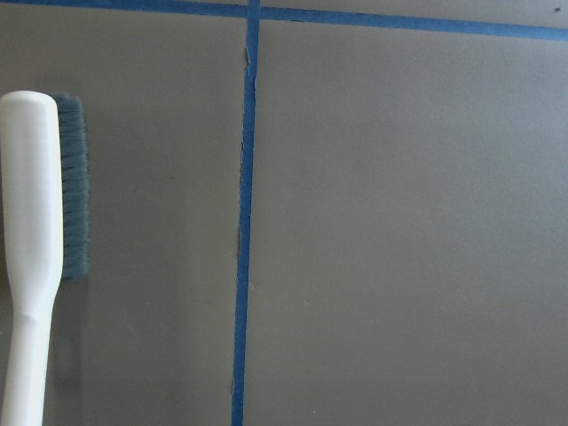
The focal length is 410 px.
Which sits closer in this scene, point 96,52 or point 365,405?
point 96,52

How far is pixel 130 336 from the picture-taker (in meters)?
0.352

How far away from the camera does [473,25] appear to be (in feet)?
1.140

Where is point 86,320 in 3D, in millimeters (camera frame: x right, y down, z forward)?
(-169, 93, 349)

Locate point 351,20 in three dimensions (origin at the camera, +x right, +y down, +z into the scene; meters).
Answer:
(0.056, -0.159, 0.342)

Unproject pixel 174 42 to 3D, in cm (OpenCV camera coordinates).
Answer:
(-9.0, -13.8, 33.4)

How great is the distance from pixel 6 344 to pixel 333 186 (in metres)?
0.309

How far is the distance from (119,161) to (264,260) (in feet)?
0.480

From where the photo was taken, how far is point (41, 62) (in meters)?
0.329

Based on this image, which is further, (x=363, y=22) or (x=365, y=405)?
(x=365, y=405)

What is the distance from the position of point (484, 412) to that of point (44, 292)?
0.385 meters

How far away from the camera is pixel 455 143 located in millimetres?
355

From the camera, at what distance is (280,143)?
0.346m

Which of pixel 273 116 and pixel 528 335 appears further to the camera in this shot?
pixel 528 335

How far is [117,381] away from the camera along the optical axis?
35.5 cm

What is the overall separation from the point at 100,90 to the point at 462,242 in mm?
333

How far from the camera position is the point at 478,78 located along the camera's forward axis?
0.351 m

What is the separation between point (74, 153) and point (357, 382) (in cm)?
31.0

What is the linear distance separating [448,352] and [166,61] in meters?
0.351

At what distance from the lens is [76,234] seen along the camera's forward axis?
13.24 inches

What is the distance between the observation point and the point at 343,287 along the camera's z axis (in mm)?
360
